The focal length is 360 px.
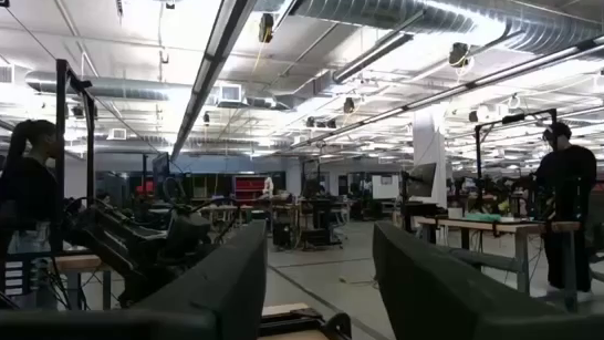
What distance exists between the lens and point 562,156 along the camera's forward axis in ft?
10.46

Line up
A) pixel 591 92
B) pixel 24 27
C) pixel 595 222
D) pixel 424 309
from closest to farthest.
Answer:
pixel 424 309 → pixel 595 222 → pixel 24 27 → pixel 591 92

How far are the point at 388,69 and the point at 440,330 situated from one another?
540.8 centimetres

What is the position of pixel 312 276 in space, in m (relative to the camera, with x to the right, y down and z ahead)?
(0.137, 1.453, 4.872)

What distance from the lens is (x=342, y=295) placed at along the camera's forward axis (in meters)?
4.04

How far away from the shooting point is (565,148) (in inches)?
126.78

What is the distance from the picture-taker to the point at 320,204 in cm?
603.5

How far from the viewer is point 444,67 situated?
16.526ft

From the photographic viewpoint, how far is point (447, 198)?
14.595 feet

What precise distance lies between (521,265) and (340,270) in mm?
2442

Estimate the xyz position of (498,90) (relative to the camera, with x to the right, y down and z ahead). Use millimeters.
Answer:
(2884, -1169, 5403)

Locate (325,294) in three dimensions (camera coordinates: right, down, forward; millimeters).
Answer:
(268, 1426, 4094)

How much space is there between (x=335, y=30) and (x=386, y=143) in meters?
2.59

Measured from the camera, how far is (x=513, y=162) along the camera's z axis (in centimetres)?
530.3

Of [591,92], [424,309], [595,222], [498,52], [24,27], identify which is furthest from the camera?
[591,92]

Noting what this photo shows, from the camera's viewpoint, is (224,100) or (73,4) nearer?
(73,4)

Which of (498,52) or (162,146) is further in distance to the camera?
(162,146)

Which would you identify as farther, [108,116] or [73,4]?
[108,116]

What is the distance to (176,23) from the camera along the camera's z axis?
3851 mm

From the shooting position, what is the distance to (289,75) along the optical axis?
545.7 cm

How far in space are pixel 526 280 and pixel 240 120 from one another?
4576 mm

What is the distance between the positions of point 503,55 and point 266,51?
9.717 ft

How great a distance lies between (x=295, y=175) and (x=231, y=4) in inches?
145.36
